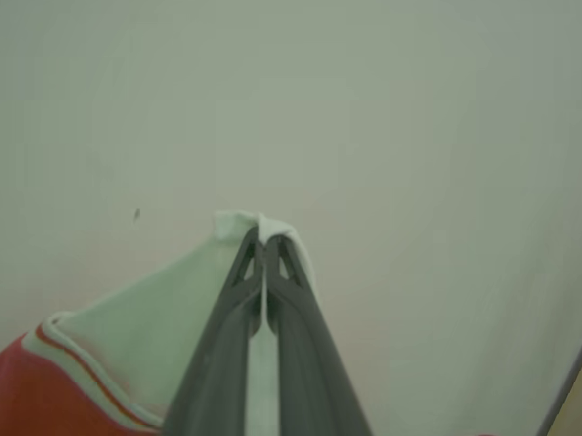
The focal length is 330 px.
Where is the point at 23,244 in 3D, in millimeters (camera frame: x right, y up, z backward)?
(-178, -17, -200)

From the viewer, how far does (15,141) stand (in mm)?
189

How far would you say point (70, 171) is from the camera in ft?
0.71

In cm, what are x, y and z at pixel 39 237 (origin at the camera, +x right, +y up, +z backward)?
(-17.1, -1.3, -20.5)

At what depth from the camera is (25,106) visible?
190mm

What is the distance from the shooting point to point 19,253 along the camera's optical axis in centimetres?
19.9

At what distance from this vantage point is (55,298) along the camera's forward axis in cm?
21.5

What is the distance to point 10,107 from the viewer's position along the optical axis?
18.5 centimetres

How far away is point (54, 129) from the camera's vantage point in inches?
8.01

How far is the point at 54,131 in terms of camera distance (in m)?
0.20

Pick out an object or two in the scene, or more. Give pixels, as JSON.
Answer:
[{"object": "pale table", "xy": [435, 140]}, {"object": "garment", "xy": [125, 323]}]
